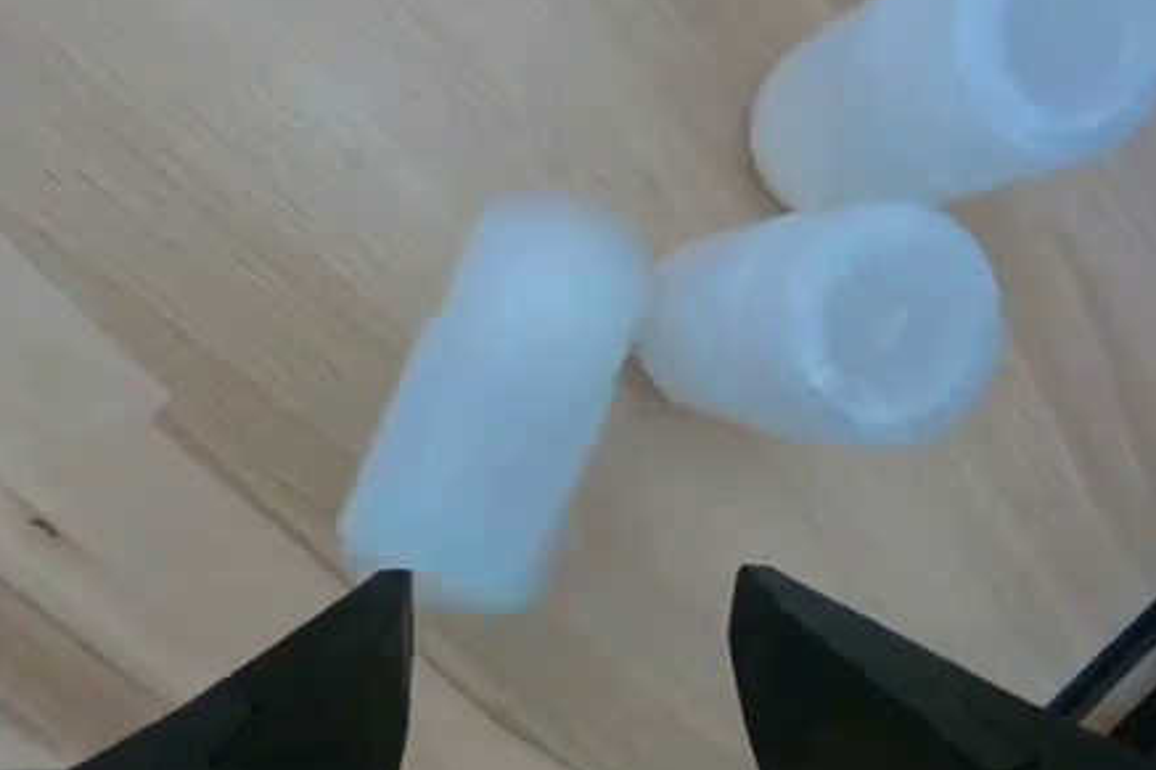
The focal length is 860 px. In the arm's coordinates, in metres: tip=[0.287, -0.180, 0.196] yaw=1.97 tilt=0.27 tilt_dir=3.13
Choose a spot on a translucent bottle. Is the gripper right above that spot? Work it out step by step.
Translucent bottle: at (980, 80)
Going straight down, the gripper lands at: (465, 450)
Offset right in the image: about 0.051 m
Offset up in the image: about 0.066 m
Image right, in the arm's axes = (cos(yaw), sin(yaw)) = (cos(1.97), sin(1.97)) = (-0.389, 0.921)
Image up, in the arm's axes = (-sin(yaw), cos(yaw)) = (-0.921, -0.389)
Move = offset right * image right + offset up * image up = 0.051 * (-0.389, 0.921) + 0.066 * (-0.921, -0.389) = (-0.081, 0.021) m
Target = tip + move = (0.287, -0.180) + (-0.081, 0.021) = (0.206, -0.159) m
Length of the move = sqrt((-0.081)^2 + 0.021^2) = 0.084 m
Lined up (within 0.02 m)? 0.084 >= 0.02, so no
